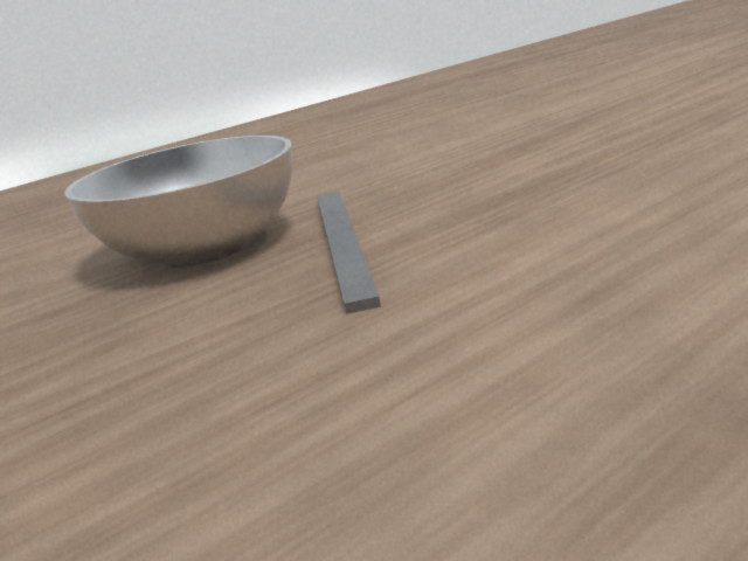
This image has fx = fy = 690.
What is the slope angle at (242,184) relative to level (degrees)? 83 degrees
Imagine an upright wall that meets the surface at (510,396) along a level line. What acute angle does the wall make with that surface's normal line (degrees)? 0 degrees
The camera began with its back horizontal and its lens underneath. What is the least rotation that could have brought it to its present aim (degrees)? 67 degrees
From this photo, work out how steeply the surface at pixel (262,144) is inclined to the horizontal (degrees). 83 degrees
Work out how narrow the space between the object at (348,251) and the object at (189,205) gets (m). 0.022 meters
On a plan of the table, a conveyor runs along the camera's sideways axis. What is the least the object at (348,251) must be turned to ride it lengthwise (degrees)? 82 degrees
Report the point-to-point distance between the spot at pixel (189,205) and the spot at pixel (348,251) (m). 0.074 meters
